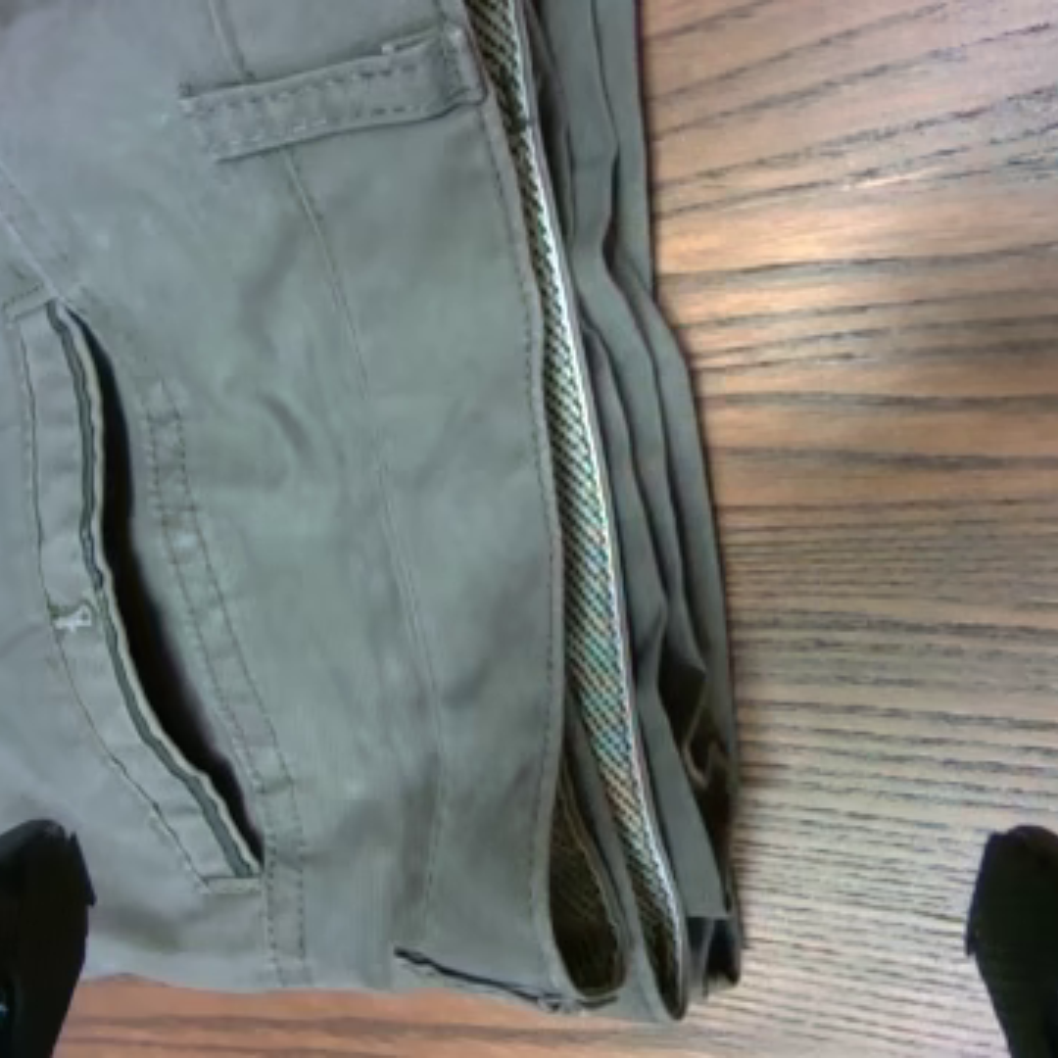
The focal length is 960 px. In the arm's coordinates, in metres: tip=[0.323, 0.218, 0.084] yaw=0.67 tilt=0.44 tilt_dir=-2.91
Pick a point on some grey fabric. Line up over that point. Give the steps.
Grey fabric: at (157, 333)
Spot straight below the gripper: (722, 607)
Offset right in the picture ≈ -0.109 m
Offset up in the picture ≈ 0.048 m
Picture right, in the arm's axes = (cos(yaw), sin(yaw)) = (cos(0.67), sin(0.67)) = (0.784, 0.621)
Picture up, in the arm's axes = (-sin(yaw), cos(yaw)) = (-0.621, 0.784)
Move = offset right × picture right + offset up × picture up = -0.109 × (0.784, 0.621) + 0.048 × (-0.621, 0.784) = (-0.115, -0.030) m
Target = tip + move = (0.323, 0.218) + (-0.115, -0.030) = (0.208, 0.188) m
Length of the move = √((-0.115)² + (-0.030)²) = 0.119 m
Lined up before the move (within 0.02 m)? 0.119 ≥ 0.02, so no
